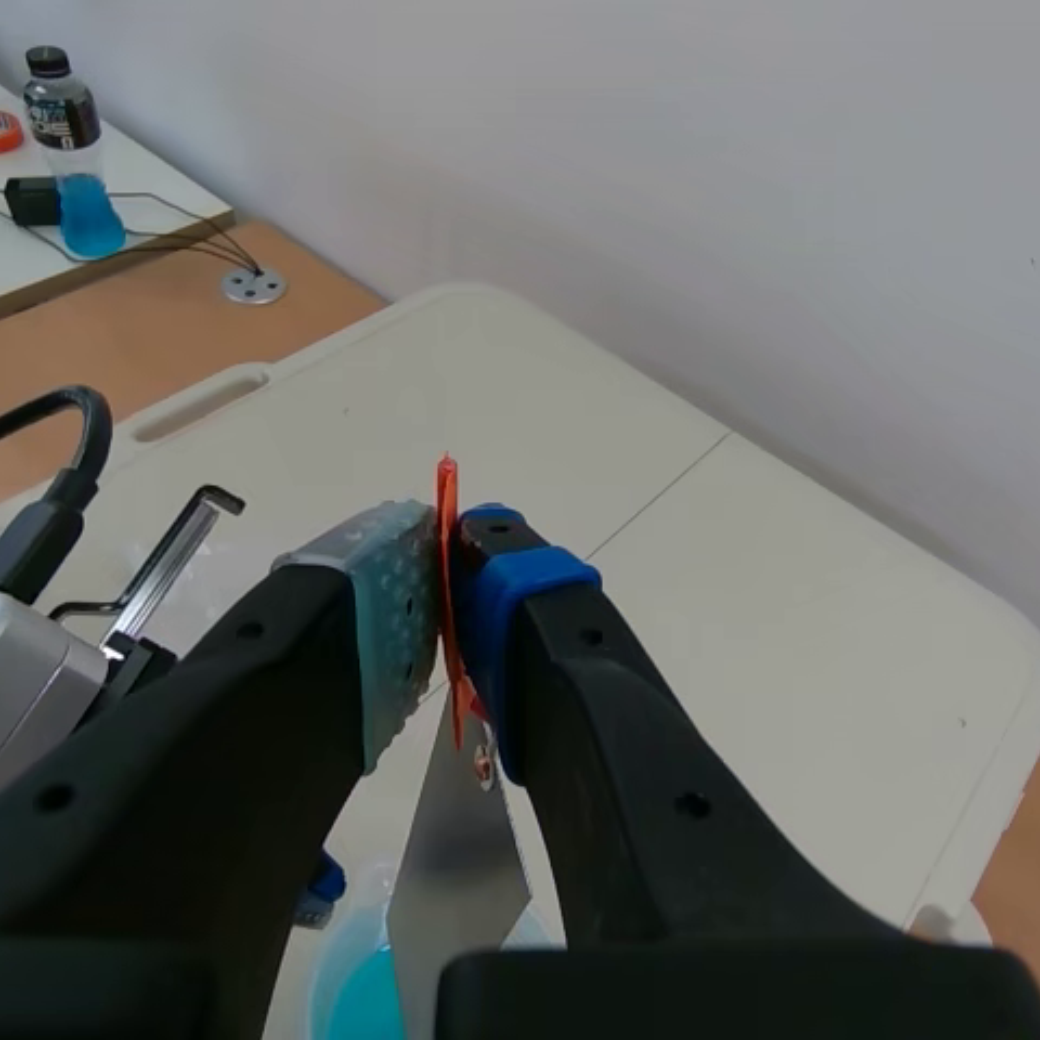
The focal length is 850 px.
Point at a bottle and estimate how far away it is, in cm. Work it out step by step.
Location: (61, 107)
Endpoints: (45, 45), (98, 255)
Size in pixels = sqrt((98 - 45)^2 + (255 - 45)^2) = 217 px
Physical size ≈ 22.5 cm
Distance = focal length * physical size / size in pixels = 850 * 22.5 / 217 = 88.1 cm
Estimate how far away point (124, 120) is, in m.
1.204
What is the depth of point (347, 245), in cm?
102.6
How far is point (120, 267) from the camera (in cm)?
101.1
